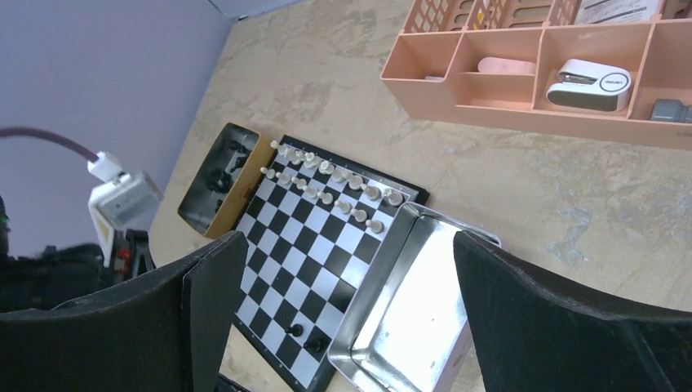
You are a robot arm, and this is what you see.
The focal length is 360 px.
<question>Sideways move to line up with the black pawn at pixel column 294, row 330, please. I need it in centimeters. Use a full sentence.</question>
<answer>Lining my fingers up with the black pawn at pixel column 294, row 330 takes a sideways move of 7.1 cm to the left.</answer>
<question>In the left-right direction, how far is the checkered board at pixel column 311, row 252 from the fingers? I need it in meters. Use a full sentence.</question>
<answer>Compared with the fingertips, the checkered board at pixel column 311, row 252 sits off to the side by 0.053 m to the left.</answer>
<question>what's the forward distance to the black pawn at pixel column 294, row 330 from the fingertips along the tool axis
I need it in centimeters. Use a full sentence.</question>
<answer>The along-axis distance from the fingertips to the black pawn at pixel column 294, row 330 works out to 6.7 cm.</answer>
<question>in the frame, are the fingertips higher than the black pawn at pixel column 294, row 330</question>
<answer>Yes.</answer>
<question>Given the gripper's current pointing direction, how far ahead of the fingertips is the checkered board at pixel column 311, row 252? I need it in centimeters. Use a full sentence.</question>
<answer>The checkered board at pixel column 311, row 252 lies ahead of the gripper tips, along the gripper axis, by 16.0 cm.</answer>
